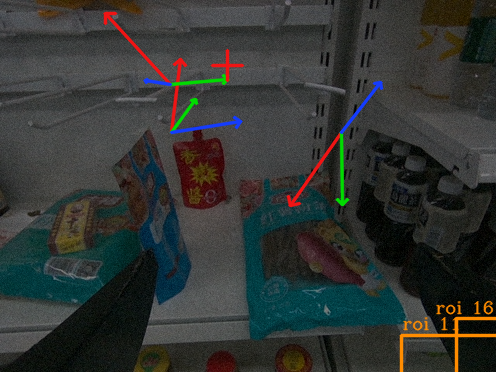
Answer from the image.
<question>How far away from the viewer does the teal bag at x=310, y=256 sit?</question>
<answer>470 mm</answer>
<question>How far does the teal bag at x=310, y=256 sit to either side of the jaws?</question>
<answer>Right 77 mm</answer>
